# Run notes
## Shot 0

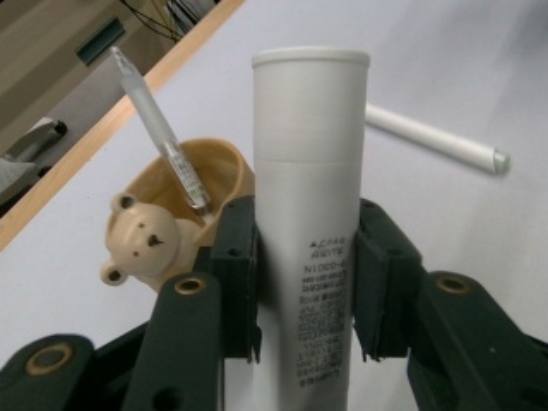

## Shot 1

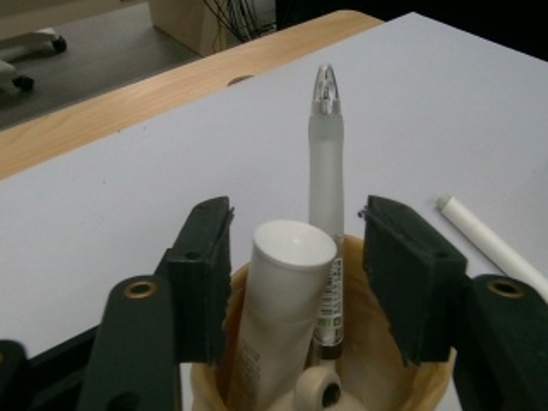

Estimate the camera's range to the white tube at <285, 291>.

Approx. 0.108 m

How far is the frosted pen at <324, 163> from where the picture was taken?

Approx. 0.120 m

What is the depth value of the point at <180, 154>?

Approx. 0.278 m

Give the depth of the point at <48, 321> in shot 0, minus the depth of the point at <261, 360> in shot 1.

0.146 m

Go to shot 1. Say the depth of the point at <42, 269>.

Approx. 0.207 m

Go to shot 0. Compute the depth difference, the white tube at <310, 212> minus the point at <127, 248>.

Approx. -0.058 m

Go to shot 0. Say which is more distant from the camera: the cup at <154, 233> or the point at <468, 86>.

The point at <468, 86>

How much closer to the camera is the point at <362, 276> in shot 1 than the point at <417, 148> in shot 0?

0.122 m

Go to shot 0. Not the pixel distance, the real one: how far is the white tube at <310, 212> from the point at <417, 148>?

Approx. 0.192 m

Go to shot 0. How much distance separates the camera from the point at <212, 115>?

Approx. 0.349 m

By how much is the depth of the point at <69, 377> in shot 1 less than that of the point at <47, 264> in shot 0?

0.240 m

